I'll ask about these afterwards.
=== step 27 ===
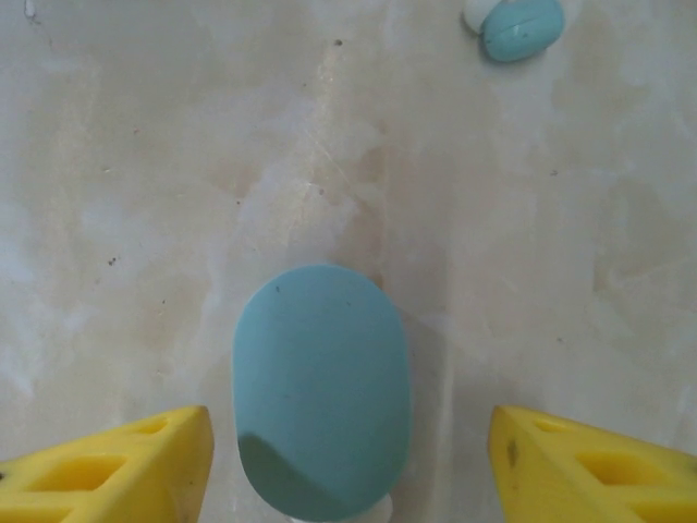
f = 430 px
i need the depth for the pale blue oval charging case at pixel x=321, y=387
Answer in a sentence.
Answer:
The pale blue oval charging case at pixel x=321, y=387 sits 3.7 inches from the camera.
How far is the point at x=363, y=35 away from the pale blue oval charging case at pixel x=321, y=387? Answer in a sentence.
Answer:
Measured point to point, the point at x=363, y=35 and the pale blue oval charging case at pixel x=321, y=387 are 3.9 inches apart.
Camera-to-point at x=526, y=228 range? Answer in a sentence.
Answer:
By my estimate, the point at x=526, y=228 is 5.0 inches from the camera.
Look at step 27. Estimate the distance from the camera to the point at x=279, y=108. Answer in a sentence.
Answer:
The camera is separated from the point at x=279, y=108 by 4.7 inches.
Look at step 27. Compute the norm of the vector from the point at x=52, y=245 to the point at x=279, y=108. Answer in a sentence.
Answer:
The real-world distance between the point at x=52, y=245 and the point at x=279, y=108 is approximately 2.9 inches.
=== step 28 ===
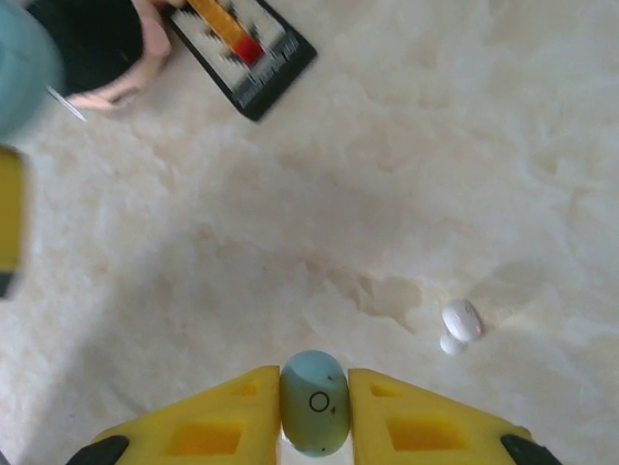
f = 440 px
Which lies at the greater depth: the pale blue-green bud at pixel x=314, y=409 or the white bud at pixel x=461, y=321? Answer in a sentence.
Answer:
As for the pale blue-green bud at pixel x=314, y=409 and the white bud at pixel x=461, y=321, the farther away is the white bud.
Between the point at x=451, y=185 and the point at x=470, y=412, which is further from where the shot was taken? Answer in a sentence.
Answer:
Looking at the point at x=470, y=412 and the point at x=451, y=185, the one further back is the point at x=451, y=185.
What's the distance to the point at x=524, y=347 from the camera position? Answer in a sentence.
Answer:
From the lens, the point at x=524, y=347 is about 8.4 inches away.
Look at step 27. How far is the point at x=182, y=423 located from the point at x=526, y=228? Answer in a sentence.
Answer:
Between the point at x=182, y=423 and the point at x=526, y=228, the distance is 4.1 inches.
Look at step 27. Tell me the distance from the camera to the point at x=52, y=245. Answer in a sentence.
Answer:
Looking through the camera, the point at x=52, y=245 is about 4.5 inches away.
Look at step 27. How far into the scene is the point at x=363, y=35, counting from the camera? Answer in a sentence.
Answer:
The distance between the lens and the point at x=363, y=35 is 4.8 inches.
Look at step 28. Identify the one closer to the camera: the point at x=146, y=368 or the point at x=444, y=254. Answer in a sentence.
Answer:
Between the point at x=444, y=254 and the point at x=146, y=368, the nearer to the camera turns out to be the point at x=444, y=254.
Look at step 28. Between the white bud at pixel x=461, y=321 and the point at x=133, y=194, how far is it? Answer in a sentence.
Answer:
distance from the point at x=133, y=194 to the white bud at pixel x=461, y=321 is roughly 11.2 inches
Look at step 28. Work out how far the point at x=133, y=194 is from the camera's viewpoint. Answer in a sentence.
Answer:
The distance from the camera to the point at x=133, y=194 comes out to 14.6 inches.
